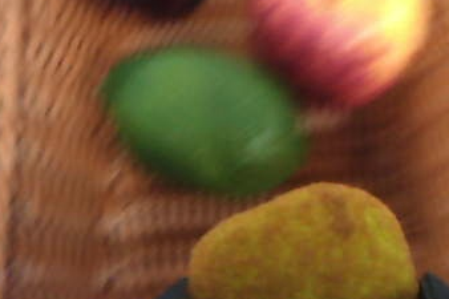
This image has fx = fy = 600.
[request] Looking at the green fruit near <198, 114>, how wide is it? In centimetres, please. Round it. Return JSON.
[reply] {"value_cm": 5}
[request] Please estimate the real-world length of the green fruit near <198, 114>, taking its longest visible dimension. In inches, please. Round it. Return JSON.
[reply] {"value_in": 3}
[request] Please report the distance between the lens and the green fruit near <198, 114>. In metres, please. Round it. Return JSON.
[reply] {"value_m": 0.22}
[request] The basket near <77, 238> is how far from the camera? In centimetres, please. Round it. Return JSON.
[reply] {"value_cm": 23}
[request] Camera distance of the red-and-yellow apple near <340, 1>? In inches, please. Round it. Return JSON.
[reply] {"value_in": 9}
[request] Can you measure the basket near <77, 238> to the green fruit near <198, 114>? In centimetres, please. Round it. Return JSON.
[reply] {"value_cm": 7}
